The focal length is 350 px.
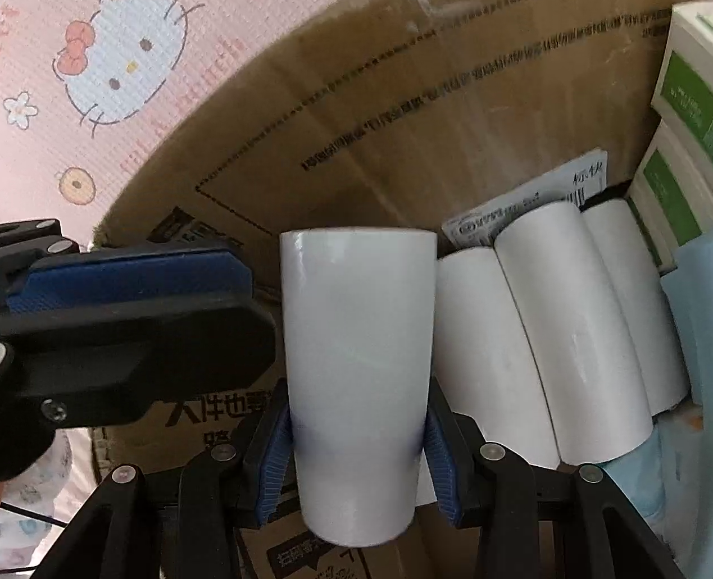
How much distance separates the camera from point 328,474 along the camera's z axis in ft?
0.295

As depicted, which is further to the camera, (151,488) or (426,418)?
(426,418)

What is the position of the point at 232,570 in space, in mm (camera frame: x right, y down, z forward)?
(-21, 47, 41)

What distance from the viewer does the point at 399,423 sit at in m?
0.089

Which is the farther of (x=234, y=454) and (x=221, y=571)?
(x=234, y=454)

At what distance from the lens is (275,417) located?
0.304 ft

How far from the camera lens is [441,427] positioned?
89 mm

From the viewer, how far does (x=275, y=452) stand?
8.1 centimetres

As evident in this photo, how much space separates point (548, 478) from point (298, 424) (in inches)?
2.78

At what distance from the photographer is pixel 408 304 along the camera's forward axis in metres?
0.086

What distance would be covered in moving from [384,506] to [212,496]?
0.185 feet

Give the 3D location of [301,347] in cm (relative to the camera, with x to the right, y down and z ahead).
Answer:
(-1.4, 1.5, 8.9)

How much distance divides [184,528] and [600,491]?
0.293ft

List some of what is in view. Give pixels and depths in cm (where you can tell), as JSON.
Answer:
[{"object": "white roll", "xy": [357, 365], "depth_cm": 8.4}, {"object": "open cardboard box", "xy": [353, 101]}]

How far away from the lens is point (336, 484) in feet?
0.293

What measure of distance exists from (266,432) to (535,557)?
2.84 inches

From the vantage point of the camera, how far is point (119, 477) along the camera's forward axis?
2.36 inches
